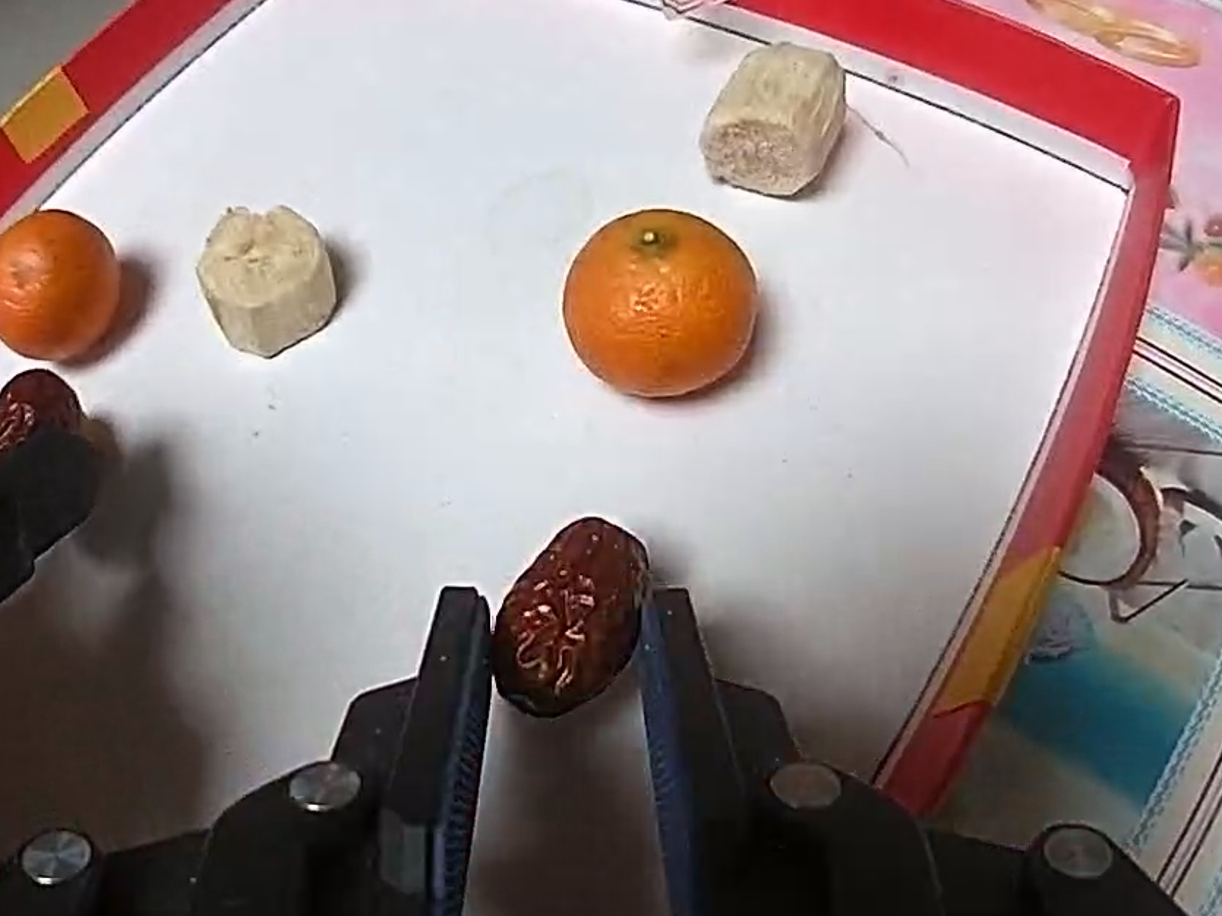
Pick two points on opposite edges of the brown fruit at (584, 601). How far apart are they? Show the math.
Actual size: about 2.9 cm
Edge pixels: (515, 706), (629, 534)
Size in pixels = sqrt((629 - 515)^2 + (706 - 534)^2) = 206 px
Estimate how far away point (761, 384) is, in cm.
15.5
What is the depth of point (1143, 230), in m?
0.138
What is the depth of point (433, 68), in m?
0.219
